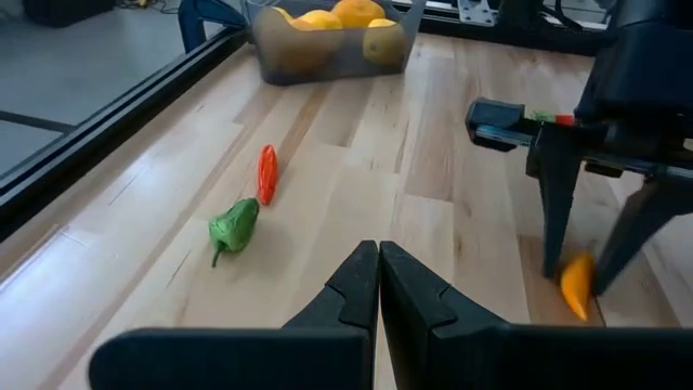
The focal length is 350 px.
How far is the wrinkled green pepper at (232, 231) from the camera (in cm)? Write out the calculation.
Real span ≈ 2.4 cm
Endpoints: (221, 215), (244, 247)
Span in pixels = sqrt((244 - 221)^2 + (247 - 215)^2) = 39 px
Distance from the camera = focal length * real span / span in pixels = 350 * 2.4 / 39 = 21.5 cm
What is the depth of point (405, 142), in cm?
32.1
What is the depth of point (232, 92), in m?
0.368
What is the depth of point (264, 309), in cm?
19.4
